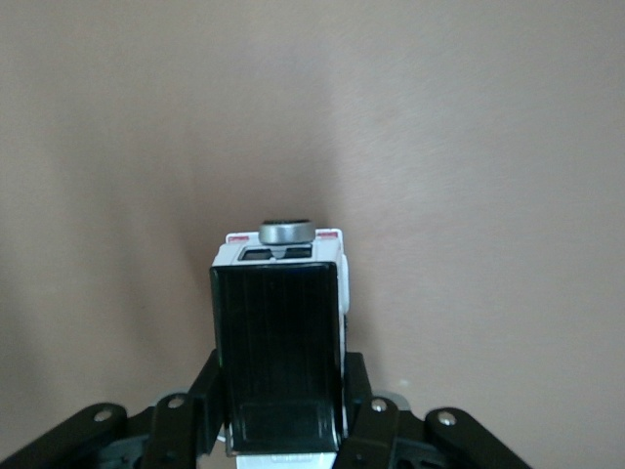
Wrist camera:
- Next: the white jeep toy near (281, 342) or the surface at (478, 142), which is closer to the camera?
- I'd say the white jeep toy near (281, 342).
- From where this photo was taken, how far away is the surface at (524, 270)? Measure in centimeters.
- 18.2 cm from the camera.
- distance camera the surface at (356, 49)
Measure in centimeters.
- Roughly 16.9 cm from the viewpoint.
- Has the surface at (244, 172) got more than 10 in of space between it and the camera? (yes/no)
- No
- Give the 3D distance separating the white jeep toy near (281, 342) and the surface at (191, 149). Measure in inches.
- About 4.0 in apart.
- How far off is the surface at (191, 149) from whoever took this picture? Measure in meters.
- It's roughly 0.175 m from the lens.
